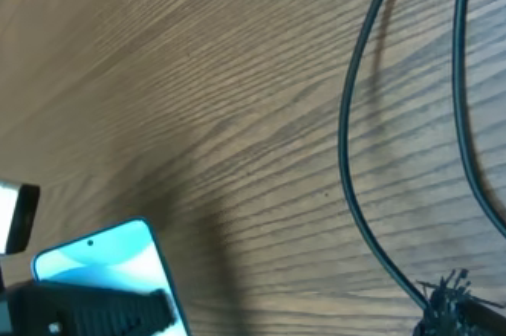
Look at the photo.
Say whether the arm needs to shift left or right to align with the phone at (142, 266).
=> Left, I think.
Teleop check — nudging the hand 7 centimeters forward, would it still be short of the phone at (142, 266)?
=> Yes
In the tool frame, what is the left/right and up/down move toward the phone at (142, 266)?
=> It's 2.6 centimeters to the left and 12.1 centimeters down.
